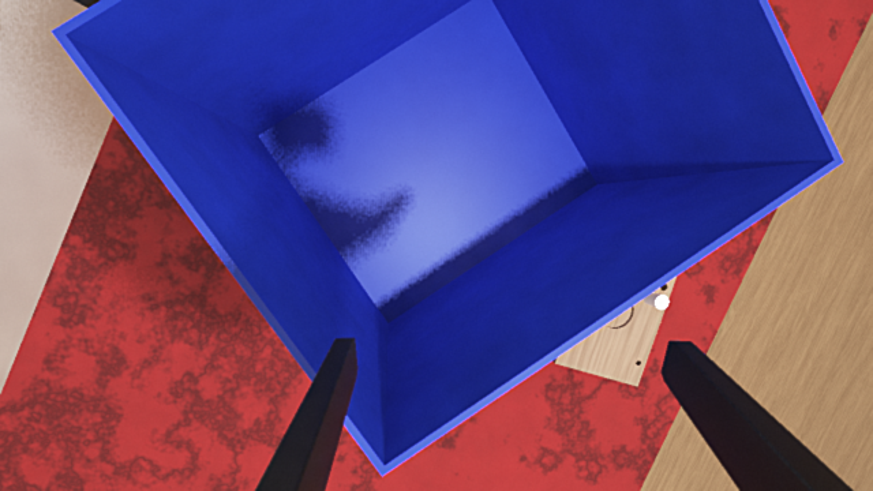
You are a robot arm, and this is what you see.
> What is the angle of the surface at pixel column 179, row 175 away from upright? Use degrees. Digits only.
0
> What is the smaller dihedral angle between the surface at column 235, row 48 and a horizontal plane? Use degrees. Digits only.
90
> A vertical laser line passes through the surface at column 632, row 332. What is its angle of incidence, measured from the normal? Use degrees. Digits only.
1
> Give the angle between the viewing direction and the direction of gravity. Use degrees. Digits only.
8
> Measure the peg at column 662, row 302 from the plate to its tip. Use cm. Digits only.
2.2
